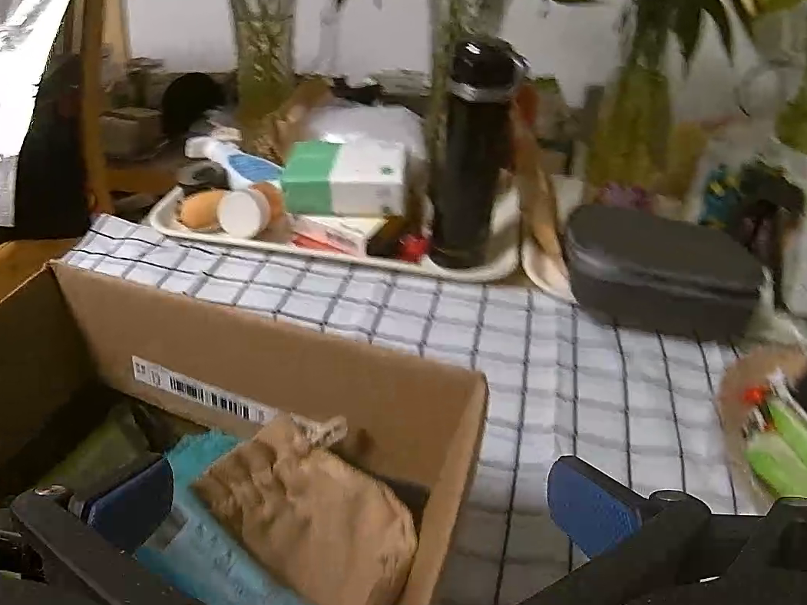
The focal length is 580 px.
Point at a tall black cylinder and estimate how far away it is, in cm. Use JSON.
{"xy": [487, 73], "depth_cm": 47.6}
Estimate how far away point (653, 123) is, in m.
0.60
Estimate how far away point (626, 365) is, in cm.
49.0
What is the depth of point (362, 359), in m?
0.26
